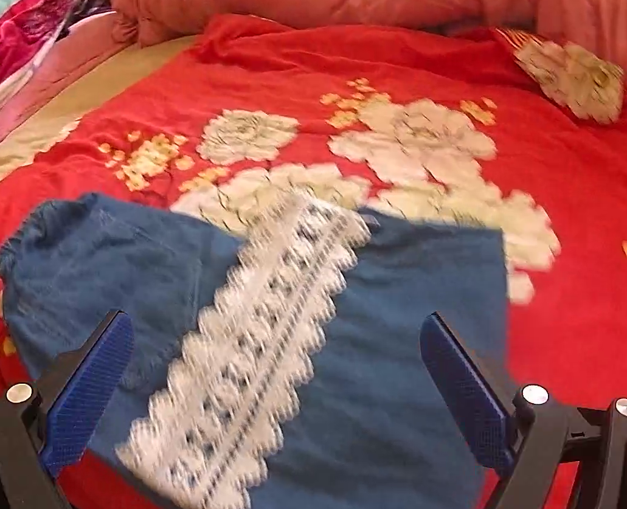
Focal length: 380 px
- Relative to the spot at pixel (75, 215), how far back does the spot at pixel (138, 7) sit? I need it in m. Tell me briefly.
- Around 0.433 metres, I think.
- From where this photo was taken, how far away is the spot at pixel (102, 502)? I need it in m. Tell me briefly.
- Roughly 0.163 metres from the viewpoint.
- Tell me how far into the scene the spot at pixel (177, 61) sits, measured from the camera. I need it in m. Tell me briefly.
- The depth is 0.570 metres.
- Give me the range from the camera to the spot at pixel (8, 191). I need it in m. Tell me briefly.
- It's 0.338 metres away.
- camera to the spot at pixel (511, 219) distance pls
I need it in m. Tell me briefly.
- Maybe 0.282 metres.
- Let me check the distance from the spot at pixel (8, 191) to the spot at pixel (177, 61). I need it in m. Tell me briefly.
- About 0.384 metres, straight-line.
- From this vantage point, how far off is the spot at pixel (98, 148)? I need it in m. Tell me briefly.
- I'd say 0.400 metres.
